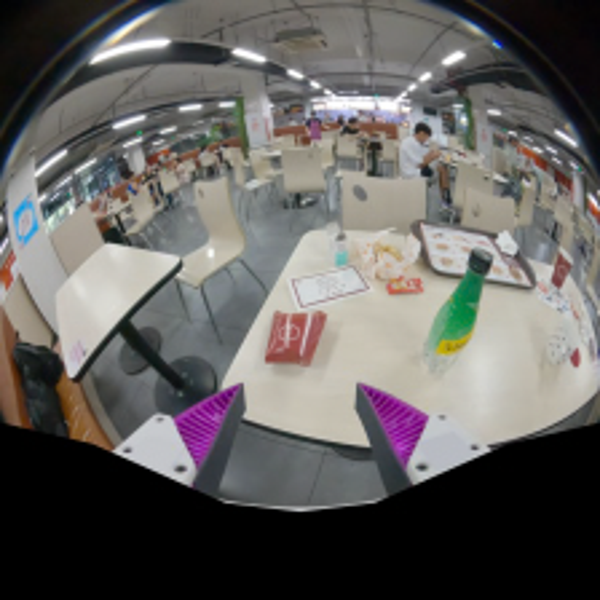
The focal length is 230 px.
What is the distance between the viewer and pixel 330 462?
892mm

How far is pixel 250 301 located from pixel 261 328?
1292 millimetres

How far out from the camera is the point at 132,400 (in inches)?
44.78

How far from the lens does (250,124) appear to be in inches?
206.27

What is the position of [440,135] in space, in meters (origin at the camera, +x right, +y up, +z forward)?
(4.098, 4.813, 4.577)

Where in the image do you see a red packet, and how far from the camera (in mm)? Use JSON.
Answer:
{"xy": [295, 336], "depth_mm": 379}

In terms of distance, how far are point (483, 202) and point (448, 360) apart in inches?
31.56

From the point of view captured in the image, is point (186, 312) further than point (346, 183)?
Yes

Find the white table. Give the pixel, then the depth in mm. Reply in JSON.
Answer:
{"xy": [349, 376], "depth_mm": 352}

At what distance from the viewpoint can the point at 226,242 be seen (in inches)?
54.58

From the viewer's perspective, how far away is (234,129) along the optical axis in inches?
219.08

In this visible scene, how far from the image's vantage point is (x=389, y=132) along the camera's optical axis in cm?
415.7

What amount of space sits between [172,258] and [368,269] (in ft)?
2.157

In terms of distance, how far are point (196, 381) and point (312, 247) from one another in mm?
1053

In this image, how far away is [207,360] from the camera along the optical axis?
135.9 cm

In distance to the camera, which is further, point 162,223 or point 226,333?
point 162,223

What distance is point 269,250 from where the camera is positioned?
221.3 cm

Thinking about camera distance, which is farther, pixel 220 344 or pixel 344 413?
pixel 220 344

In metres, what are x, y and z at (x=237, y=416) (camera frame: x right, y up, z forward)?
(-0.036, -0.066, 0.116)
